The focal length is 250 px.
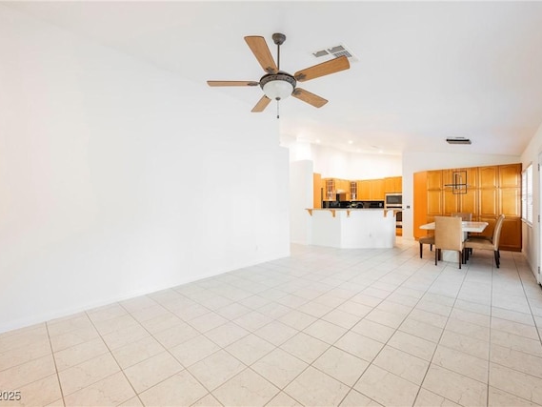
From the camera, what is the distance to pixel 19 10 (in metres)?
2.52

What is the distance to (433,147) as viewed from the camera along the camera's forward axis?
6586 millimetres

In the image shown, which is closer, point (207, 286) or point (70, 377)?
point (70, 377)

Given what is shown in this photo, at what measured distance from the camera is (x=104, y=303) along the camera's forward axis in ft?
10.0

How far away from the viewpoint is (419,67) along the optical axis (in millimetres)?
2759

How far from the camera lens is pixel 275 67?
91.3 inches

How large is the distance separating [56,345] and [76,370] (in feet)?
1.81

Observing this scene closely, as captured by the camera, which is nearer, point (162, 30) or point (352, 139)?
point (162, 30)

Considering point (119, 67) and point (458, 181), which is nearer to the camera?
point (119, 67)

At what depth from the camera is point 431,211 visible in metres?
7.28

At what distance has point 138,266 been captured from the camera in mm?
3369

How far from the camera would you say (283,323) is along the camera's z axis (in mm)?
2564

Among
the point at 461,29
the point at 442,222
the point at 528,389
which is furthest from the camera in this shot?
the point at 442,222

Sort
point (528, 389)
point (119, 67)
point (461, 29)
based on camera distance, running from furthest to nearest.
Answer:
1. point (119, 67)
2. point (461, 29)
3. point (528, 389)

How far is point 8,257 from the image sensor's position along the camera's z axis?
2468 millimetres

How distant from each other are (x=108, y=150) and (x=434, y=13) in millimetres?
3647

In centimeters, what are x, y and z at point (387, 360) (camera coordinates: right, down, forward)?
(92, 124, 195)

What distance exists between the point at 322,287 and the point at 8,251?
12.0 ft

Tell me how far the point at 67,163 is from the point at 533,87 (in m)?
5.29

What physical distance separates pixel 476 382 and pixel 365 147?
728 centimetres

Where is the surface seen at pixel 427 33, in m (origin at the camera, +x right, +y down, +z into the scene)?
(1.43, -1.55, 2.25)

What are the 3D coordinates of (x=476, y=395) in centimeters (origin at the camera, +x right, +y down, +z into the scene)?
(133, 124, 159)

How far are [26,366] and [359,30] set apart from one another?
4062mm
